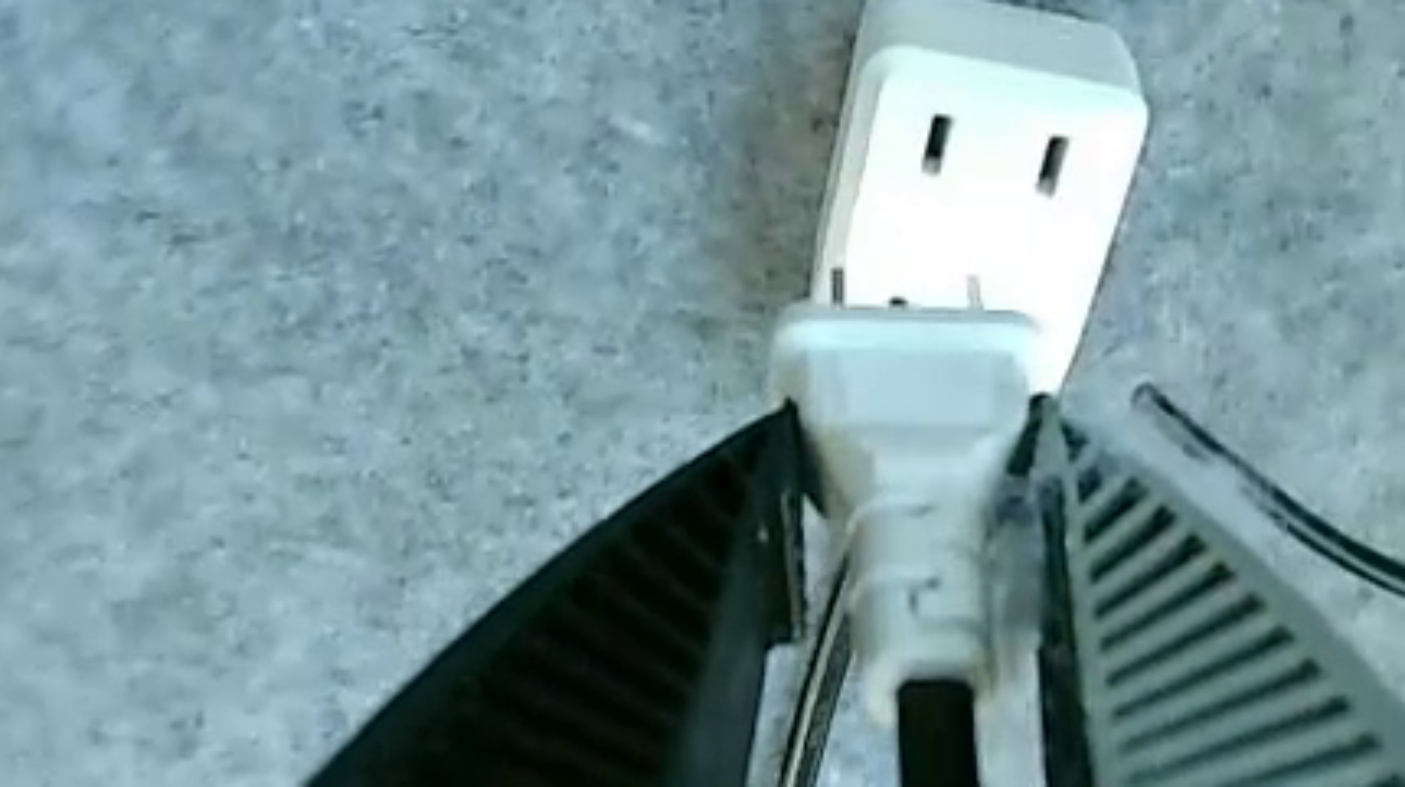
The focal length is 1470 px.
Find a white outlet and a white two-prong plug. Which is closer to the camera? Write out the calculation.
White outlet: pixel (991, 142), depth ≈ 14.9 cm
White two-prong plug: pixel (906, 419), depth ≈ 12.5 cm
Compare the depths: 12.5 < 14.9
Closer: white two-prong plug
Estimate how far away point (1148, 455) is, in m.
0.19
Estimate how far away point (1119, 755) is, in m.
0.09
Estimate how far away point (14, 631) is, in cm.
19.2
